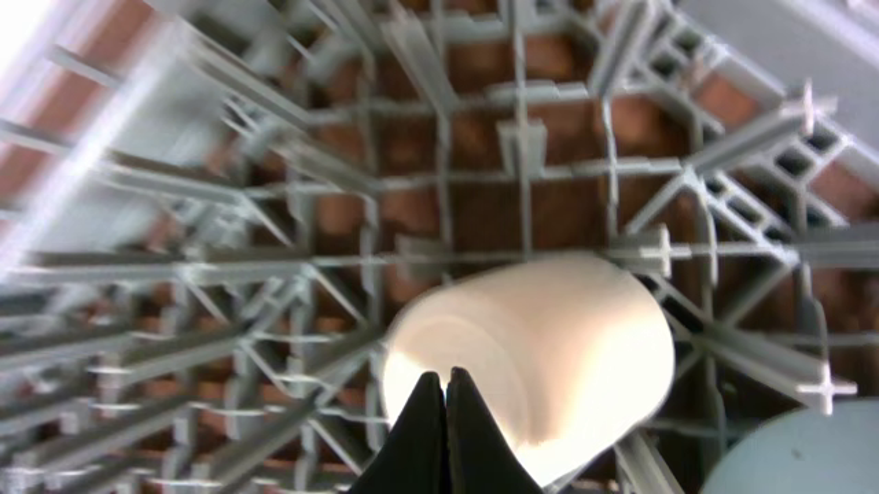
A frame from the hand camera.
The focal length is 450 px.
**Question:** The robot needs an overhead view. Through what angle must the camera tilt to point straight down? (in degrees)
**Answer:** 11°

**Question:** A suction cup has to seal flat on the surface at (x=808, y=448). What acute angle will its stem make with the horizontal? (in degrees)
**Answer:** 23°

